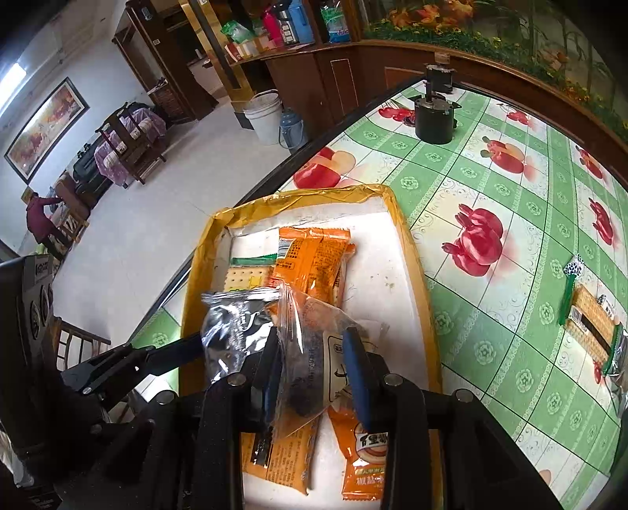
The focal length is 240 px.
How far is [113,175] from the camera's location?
85.81 inches

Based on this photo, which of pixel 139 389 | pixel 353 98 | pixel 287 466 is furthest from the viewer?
pixel 353 98

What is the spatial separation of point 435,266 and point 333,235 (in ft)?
0.324

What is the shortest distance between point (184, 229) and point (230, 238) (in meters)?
1.577

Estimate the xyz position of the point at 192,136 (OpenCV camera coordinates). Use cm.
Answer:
(-152.9, -173.8, 249.2)

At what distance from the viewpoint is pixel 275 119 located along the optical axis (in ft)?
4.992

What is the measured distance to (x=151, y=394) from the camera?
0.665 feet

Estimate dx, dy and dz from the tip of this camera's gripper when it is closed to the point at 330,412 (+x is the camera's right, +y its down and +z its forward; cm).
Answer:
(1.4, 7.0, 2.9)

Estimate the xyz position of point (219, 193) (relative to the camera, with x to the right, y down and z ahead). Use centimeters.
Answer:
(-67.2, -56.8, 163.4)

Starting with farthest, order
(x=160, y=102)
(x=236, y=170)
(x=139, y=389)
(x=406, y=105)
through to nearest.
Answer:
(x=160, y=102) → (x=236, y=170) → (x=406, y=105) → (x=139, y=389)

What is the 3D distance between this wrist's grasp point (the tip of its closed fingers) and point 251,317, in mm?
53

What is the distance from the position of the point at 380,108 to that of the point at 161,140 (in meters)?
3.575

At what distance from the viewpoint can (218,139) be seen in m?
2.144

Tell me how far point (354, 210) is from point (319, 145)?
0.464 ft

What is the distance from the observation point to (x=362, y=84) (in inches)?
41.99

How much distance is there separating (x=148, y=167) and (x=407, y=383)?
136.78 inches

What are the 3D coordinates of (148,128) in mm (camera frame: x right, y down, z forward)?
(-1941, -1711, 2034)

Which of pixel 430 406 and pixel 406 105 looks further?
pixel 406 105

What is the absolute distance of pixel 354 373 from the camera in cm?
8.8

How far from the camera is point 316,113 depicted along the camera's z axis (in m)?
1.315

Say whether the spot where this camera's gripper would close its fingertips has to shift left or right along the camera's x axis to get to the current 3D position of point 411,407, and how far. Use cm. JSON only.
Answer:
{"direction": "right", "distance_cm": 3.1}

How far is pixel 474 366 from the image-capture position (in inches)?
5.98

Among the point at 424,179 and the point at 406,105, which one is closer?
the point at 424,179

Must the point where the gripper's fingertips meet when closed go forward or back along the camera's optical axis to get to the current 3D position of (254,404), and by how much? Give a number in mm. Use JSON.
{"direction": "back", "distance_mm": 56}

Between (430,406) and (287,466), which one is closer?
(430,406)

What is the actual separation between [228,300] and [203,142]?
9.096 feet

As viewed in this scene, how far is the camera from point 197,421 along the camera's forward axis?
0.065 meters
